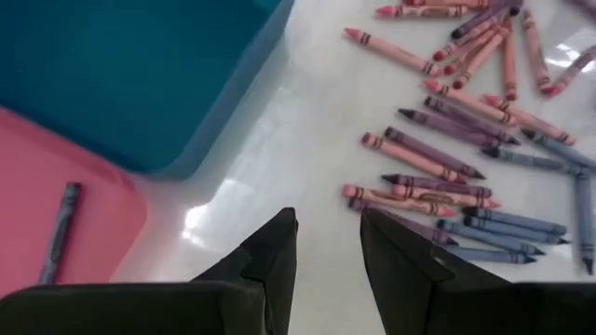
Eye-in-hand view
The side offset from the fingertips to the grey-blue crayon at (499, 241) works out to 14.9 cm right.
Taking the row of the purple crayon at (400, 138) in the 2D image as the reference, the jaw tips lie below it.
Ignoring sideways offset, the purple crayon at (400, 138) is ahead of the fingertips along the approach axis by 14.9 cm.
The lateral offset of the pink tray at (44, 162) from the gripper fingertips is 18.0 cm left.
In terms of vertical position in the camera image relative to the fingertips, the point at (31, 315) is further down.
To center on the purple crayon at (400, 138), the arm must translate right.
